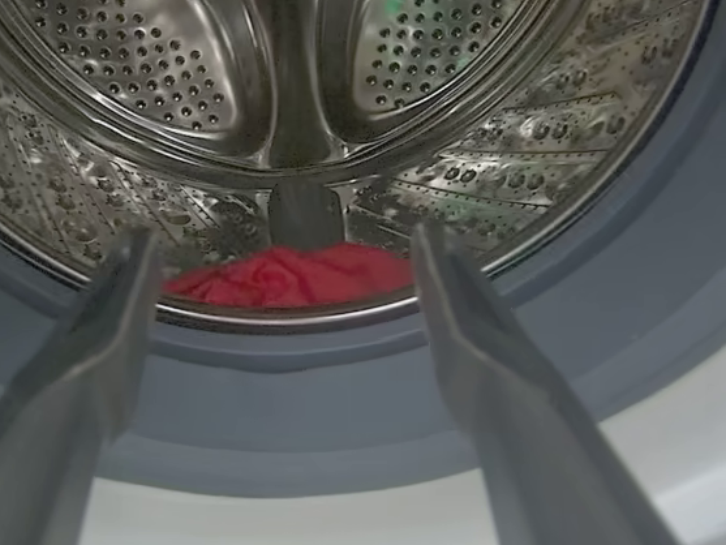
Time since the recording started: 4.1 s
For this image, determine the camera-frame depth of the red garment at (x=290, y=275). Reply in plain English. The camera is separated from the red garment at (x=290, y=275) by 33.8 centimeters.
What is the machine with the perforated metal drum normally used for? Washing clothes
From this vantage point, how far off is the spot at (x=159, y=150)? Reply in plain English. From the viewpoint of this photo, the spot at (x=159, y=150) is 56.9 centimeters away.
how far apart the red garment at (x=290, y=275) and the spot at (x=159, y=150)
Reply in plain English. Straight-line distance, the red garment at (x=290, y=275) to the spot at (x=159, y=150): 29.7 centimeters.
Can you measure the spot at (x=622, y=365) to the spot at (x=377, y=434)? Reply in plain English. The Euclidean distance from the spot at (x=622, y=365) to the spot at (x=377, y=434) measures 9.3 centimeters.
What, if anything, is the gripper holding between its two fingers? The gripper isn't holding anything.
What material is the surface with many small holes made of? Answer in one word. Metal
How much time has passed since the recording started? 4.1 seconds
